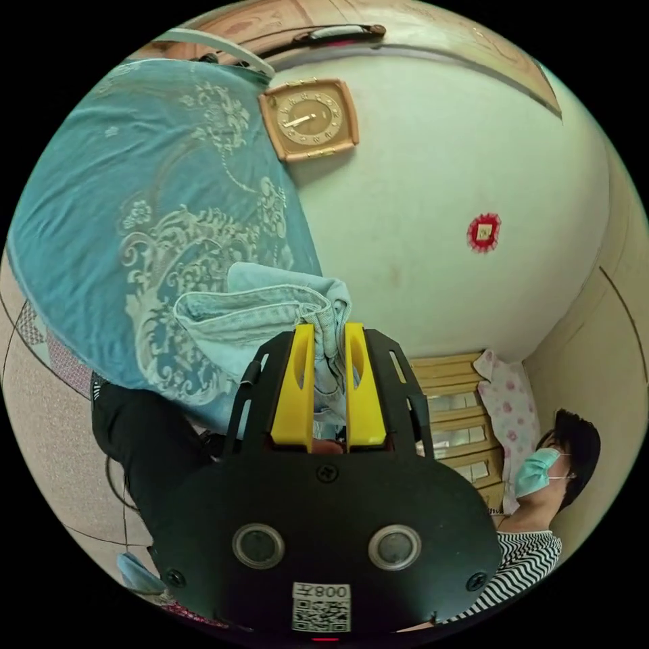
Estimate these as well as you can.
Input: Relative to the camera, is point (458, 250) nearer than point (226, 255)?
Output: Nope.
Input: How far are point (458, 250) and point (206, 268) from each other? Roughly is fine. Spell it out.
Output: One hundred sixty-four centimetres.
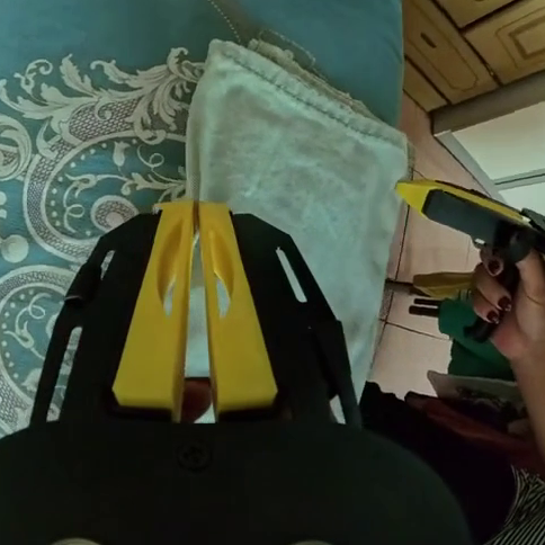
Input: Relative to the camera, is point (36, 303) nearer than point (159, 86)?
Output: Yep.
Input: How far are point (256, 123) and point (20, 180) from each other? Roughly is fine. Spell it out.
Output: Twenty-one centimetres.
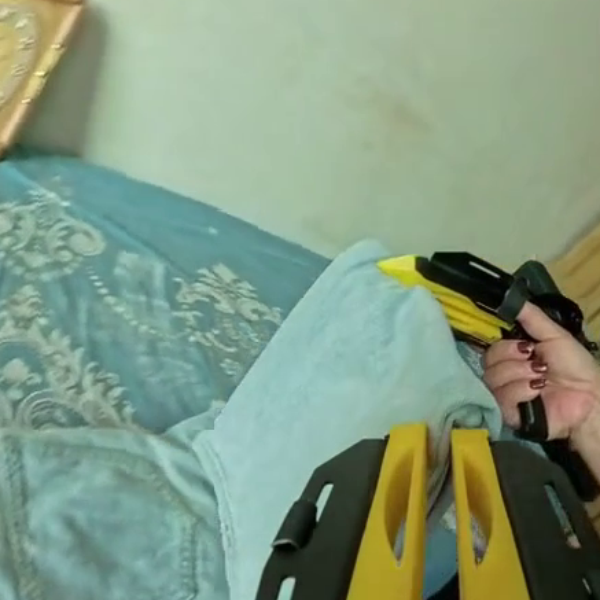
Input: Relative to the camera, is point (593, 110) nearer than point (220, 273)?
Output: Nope.
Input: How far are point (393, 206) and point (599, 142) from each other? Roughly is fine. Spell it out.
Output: One hundred seven centimetres.
